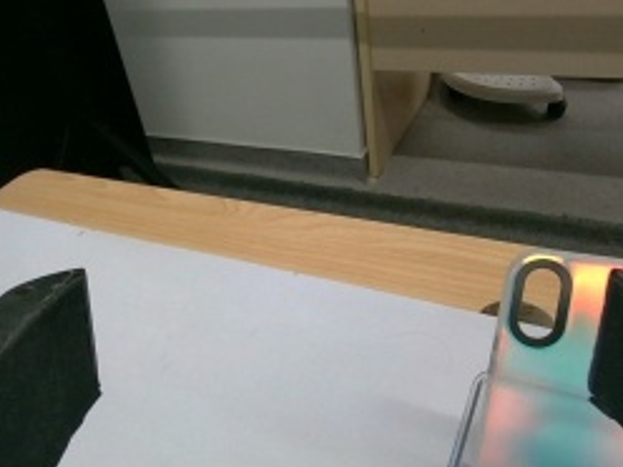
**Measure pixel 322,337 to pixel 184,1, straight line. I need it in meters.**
1.379

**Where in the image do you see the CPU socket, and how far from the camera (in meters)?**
not in this picture

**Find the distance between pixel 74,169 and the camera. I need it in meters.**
1.514

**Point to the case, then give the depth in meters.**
566,455, 0.189 m

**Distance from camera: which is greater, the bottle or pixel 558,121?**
no bottle visible

